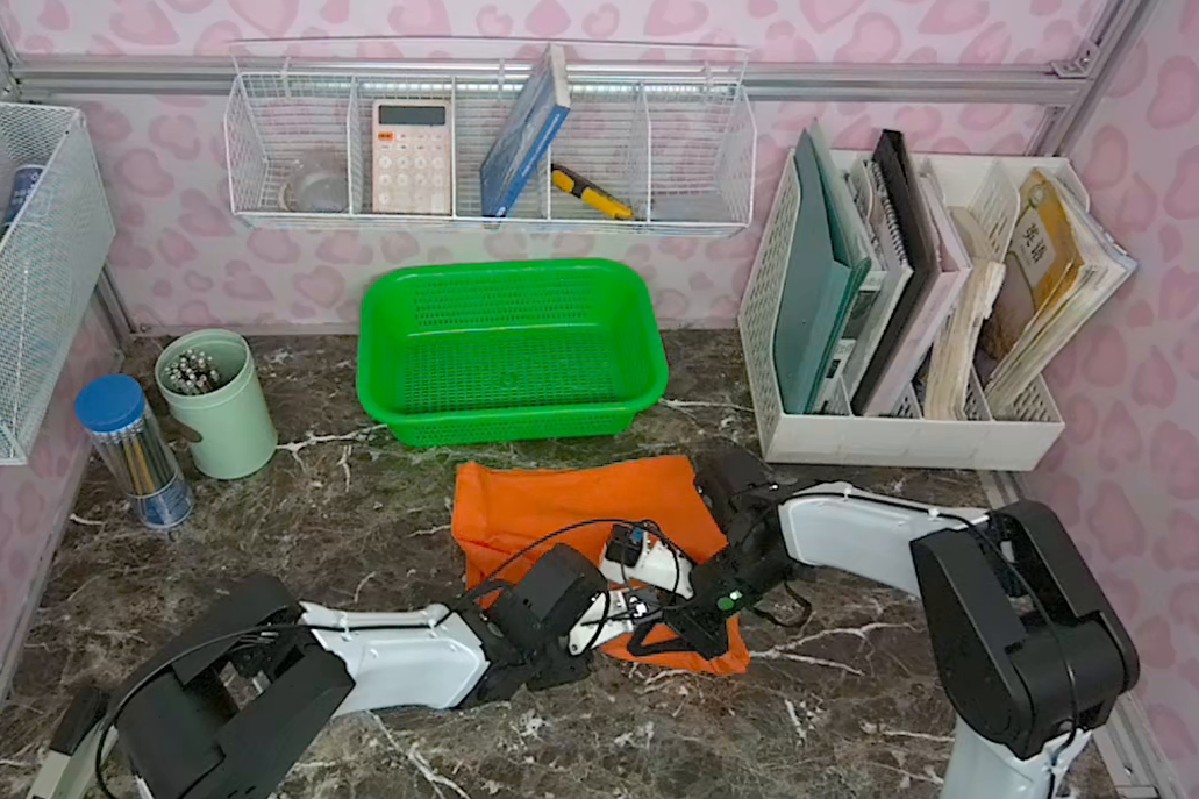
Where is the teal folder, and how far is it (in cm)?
(825, 283), 88.2 cm
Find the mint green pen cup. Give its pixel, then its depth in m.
(211, 372), 0.954 m
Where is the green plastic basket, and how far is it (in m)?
(466, 351), 1.208 m
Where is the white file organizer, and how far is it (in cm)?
(850, 305), 88.3 cm
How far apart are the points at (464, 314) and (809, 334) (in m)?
0.47
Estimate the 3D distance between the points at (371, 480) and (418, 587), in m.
0.16
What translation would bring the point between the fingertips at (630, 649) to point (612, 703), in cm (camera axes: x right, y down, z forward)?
-2.1, 5.1, -1.4
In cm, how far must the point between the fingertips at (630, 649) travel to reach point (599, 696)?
5.7
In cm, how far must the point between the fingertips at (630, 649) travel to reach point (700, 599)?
11.5
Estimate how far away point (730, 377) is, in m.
1.18
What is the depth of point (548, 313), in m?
1.22
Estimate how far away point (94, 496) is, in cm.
106.5
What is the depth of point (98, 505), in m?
1.05
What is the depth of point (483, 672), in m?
0.65
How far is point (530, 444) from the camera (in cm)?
110.4
